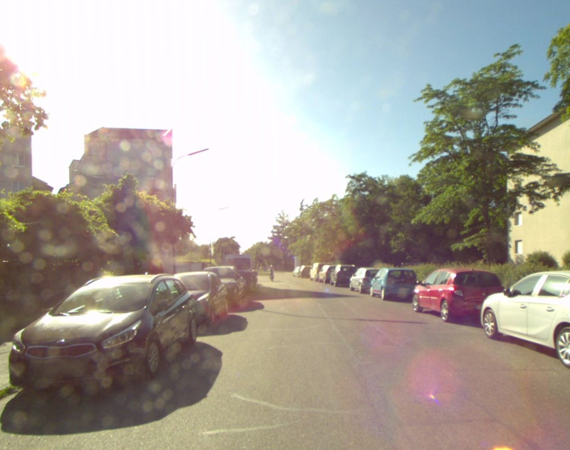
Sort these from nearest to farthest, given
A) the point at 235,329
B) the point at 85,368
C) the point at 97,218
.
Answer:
the point at 85,368 < the point at 235,329 < the point at 97,218

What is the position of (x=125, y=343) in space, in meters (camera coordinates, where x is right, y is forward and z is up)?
(-2.07, 5.38, -1.56)

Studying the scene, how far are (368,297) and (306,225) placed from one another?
55.9 metres

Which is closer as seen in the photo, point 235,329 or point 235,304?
point 235,329

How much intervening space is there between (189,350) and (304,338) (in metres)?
2.55

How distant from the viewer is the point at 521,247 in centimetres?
3895

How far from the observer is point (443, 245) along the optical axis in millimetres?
50545

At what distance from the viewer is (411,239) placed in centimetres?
4939

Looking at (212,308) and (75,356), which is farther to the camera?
(212,308)

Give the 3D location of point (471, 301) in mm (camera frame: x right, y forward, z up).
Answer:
(4824, 10235, -1980)

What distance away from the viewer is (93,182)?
4842 cm

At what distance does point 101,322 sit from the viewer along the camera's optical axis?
5997 millimetres

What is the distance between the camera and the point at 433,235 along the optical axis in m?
49.3

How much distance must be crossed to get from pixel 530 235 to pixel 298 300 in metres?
28.6

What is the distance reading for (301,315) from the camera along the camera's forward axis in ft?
43.5

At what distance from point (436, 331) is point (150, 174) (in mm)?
45233

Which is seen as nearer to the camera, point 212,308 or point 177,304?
point 177,304

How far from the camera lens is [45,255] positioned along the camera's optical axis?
596 inches

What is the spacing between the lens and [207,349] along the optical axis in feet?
27.6

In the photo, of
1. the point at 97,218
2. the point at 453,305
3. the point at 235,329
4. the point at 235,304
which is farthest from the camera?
the point at 97,218

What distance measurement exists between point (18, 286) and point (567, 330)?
16.9 metres

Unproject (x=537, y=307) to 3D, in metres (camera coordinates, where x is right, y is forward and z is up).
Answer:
(4.25, 6.58, -1.38)

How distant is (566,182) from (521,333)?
17.9m
